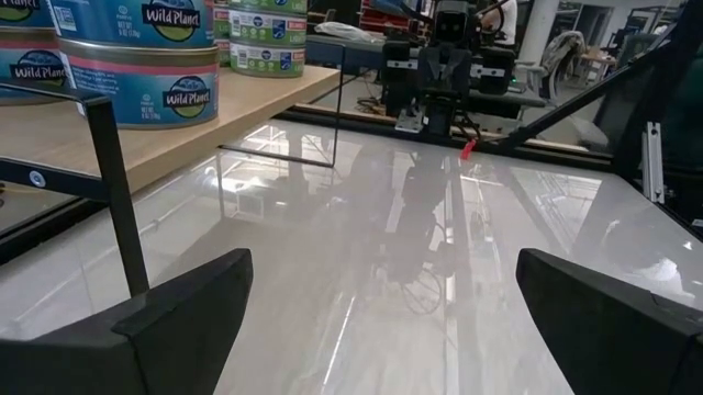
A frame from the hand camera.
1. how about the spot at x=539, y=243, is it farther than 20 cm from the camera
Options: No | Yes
Yes
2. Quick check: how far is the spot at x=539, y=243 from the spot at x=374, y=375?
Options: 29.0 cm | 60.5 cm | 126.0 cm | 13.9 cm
29.0 cm
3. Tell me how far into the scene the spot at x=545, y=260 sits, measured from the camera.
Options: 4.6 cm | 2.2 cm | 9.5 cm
9.5 cm
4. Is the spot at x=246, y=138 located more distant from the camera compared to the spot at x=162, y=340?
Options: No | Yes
Yes
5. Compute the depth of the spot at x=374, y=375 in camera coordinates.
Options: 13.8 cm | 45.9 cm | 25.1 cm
25.1 cm
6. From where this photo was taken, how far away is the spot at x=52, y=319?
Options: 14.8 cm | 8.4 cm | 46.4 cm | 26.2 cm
26.2 cm
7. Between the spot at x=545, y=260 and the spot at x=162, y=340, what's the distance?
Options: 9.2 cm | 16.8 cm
9.2 cm
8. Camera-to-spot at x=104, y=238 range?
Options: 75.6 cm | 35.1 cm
35.1 cm
